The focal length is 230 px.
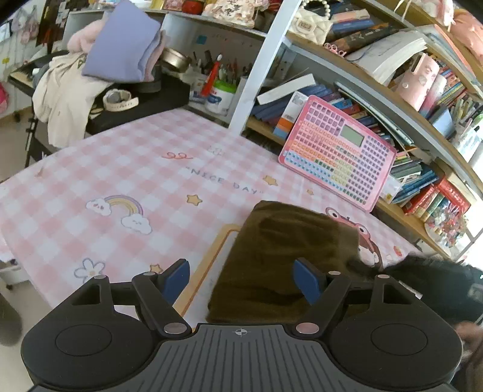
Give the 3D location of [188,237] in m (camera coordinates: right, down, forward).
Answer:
(-0.072, 0.040, 0.293)

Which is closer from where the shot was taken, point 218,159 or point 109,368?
point 109,368

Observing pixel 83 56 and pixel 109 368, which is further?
pixel 83 56

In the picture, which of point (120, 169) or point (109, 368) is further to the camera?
point (120, 169)

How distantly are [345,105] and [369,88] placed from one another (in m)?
0.108

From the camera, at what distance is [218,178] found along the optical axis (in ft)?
1.387

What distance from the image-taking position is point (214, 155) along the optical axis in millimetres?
479

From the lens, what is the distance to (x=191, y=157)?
1.451 ft

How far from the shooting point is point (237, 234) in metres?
0.333

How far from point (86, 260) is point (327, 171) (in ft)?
1.856

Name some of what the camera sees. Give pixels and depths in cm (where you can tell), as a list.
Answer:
- brown garment (281, 259)
- pink toy keyboard (338, 154): 55.9 cm
- pink checked tablecloth (120, 169): 33.5 cm
- bookshelf (407, 99): 41.5 cm

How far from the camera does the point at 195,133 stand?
530mm

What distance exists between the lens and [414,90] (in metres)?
0.393

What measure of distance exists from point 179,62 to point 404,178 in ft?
2.675

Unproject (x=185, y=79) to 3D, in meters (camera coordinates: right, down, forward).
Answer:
(-0.194, -0.433, 0.655)

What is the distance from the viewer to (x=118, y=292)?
81 mm

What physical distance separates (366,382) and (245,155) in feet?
1.739

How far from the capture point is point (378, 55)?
0.386m
